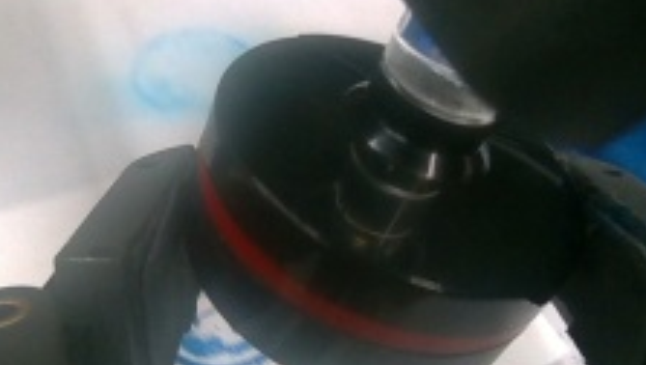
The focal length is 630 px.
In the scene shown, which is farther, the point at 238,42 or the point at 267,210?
the point at 238,42

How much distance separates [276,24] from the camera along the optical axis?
0.806 ft

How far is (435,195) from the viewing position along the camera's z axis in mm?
73

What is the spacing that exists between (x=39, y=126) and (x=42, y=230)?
4.1 centimetres

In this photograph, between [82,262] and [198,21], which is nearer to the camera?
[82,262]

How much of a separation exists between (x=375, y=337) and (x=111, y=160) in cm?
14.6

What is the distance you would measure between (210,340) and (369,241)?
4.24 inches

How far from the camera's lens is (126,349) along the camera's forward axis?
0.218ft

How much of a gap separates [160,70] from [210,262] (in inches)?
6.26

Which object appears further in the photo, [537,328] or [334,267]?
[537,328]

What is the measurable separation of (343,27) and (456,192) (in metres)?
0.185

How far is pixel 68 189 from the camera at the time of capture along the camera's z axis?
189 mm

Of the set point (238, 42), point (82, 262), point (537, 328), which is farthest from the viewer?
point (238, 42)

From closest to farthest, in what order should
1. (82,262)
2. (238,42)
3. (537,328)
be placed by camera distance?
(82,262)
(537,328)
(238,42)

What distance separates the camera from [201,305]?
0.557ft

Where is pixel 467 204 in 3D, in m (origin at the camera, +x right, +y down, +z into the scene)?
(0.017, 0.003, 0.074)

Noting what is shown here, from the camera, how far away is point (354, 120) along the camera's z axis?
0.243 feet

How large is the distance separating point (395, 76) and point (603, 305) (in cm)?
4.0

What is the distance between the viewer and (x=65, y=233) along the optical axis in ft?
0.590

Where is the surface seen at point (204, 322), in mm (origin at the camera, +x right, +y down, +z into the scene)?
(-31, 37, 167)

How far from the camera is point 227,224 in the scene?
0.244 ft

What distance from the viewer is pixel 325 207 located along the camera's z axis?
69mm

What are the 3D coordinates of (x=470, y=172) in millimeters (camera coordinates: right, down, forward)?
(18, -1, 76)
